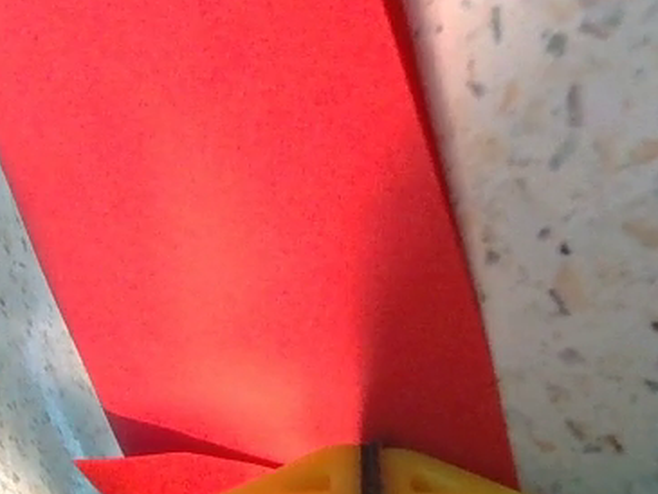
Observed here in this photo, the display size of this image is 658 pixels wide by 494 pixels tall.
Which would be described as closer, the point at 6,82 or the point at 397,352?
the point at 397,352

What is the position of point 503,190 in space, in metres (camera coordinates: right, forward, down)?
(0.017, 0.067, -0.005)

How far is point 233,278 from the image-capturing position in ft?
0.34

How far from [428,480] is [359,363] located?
0.056ft

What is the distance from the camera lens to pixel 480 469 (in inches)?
3.24

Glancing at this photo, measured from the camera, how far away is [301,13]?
0.08 metres

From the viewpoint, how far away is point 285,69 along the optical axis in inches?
3.24

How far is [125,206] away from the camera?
118 mm

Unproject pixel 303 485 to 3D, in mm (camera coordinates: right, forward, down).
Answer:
(-3, 80, 27)

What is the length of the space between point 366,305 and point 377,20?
3.4cm

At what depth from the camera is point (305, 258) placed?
3.59 inches

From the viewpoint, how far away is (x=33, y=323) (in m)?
0.17

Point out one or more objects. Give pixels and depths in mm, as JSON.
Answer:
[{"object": "paper", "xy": [201, 143], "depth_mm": 98}]

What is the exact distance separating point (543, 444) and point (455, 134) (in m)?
0.03

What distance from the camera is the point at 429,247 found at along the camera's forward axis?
7.6 centimetres

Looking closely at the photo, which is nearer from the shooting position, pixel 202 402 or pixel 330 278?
pixel 330 278

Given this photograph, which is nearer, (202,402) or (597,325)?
(597,325)

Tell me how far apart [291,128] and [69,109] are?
0.05 m
